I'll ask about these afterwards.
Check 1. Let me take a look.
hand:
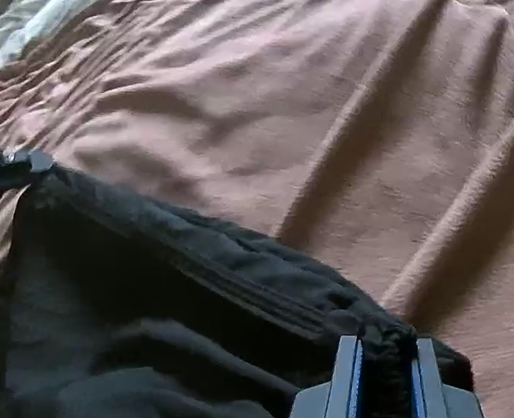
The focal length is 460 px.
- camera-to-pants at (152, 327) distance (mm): 193
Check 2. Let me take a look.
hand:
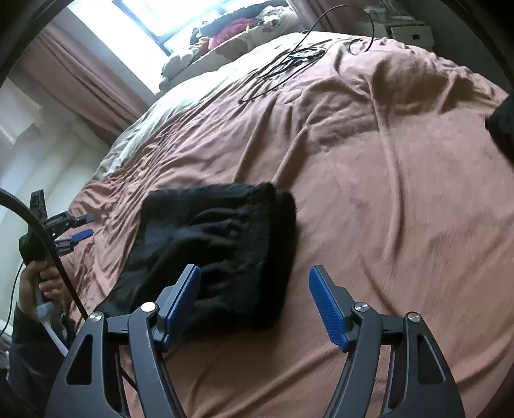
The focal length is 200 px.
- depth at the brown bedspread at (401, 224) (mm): 135
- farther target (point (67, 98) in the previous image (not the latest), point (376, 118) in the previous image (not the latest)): point (67, 98) in the previous image (not the latest)
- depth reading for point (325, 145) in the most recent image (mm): 224
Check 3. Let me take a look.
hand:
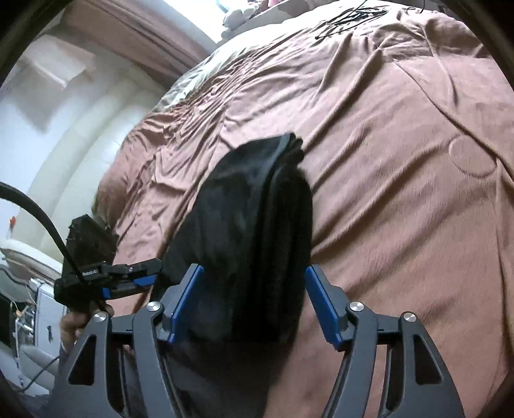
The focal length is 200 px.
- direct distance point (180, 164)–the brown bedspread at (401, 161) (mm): 511
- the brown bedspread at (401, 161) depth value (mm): 143
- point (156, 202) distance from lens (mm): 516
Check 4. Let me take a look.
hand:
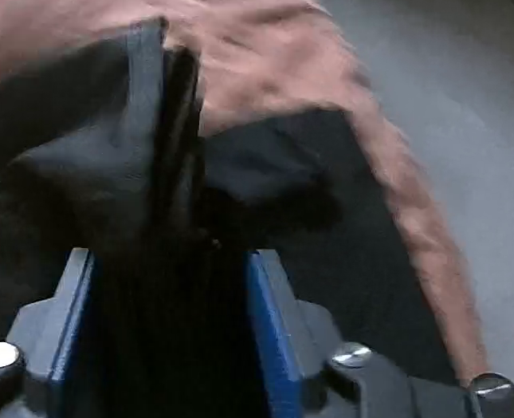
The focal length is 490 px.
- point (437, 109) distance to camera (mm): 989
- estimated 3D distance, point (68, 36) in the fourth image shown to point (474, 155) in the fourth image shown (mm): 836
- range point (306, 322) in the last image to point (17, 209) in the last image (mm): 93
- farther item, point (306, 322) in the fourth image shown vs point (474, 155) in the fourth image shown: point (474, 155) in the fourth image shown
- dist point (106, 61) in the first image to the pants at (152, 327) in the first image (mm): 420
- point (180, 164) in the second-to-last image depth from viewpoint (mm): 516
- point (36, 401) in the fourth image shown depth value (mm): 69
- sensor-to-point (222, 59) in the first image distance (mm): 346
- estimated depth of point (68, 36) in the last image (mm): 290
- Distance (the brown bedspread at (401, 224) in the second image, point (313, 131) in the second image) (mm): 168
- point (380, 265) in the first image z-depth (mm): 181
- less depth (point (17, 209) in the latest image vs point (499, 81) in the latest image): point (17, 209) in the latest image
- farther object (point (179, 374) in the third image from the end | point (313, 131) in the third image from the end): point (313, 131) in the third image from the end
